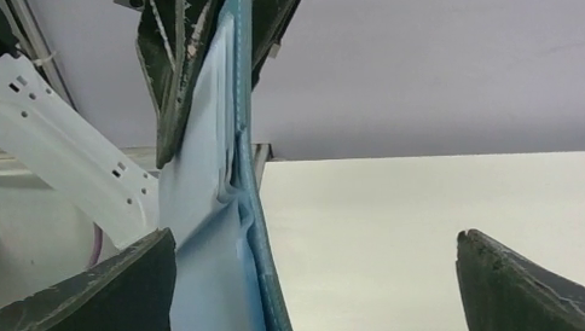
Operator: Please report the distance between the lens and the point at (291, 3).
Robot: around 20.9 cm
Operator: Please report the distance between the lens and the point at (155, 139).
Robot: around 84.8 cm
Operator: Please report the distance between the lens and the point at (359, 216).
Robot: around 68.1 cm
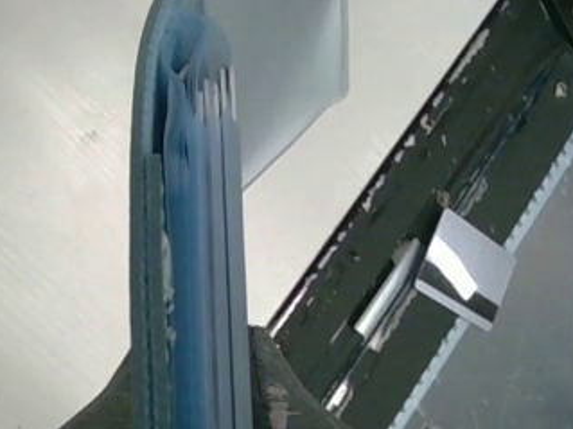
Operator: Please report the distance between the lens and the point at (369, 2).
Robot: around 44.4 cm
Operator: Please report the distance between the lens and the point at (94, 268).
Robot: around 35.8 cm
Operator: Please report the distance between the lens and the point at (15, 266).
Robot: around 33.5 cm
